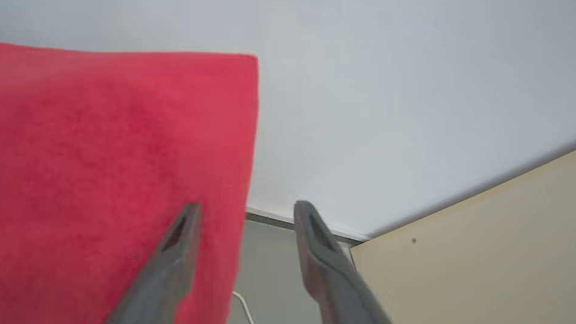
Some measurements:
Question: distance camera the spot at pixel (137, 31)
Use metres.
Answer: 0.339 metres

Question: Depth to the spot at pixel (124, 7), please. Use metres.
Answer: 0.320 metres

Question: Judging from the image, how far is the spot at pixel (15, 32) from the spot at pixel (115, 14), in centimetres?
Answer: 11.5 centimetres

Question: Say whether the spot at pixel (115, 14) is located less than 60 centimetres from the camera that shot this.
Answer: Yep

